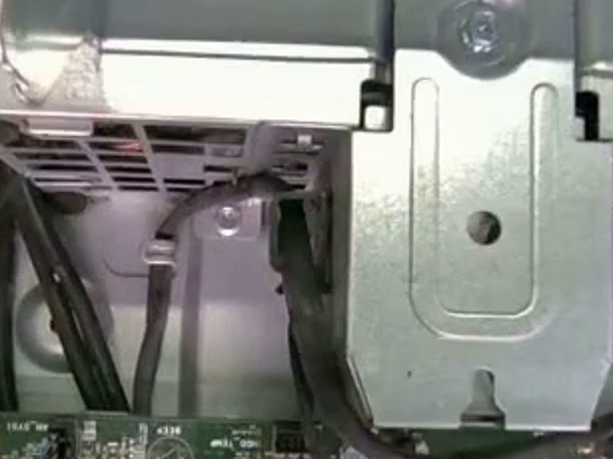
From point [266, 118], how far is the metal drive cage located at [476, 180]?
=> roughly 0.039 meters
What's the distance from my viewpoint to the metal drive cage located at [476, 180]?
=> It's roughly 0.145 meters from the lens.
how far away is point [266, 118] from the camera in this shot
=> I'd say 0.145 meters.
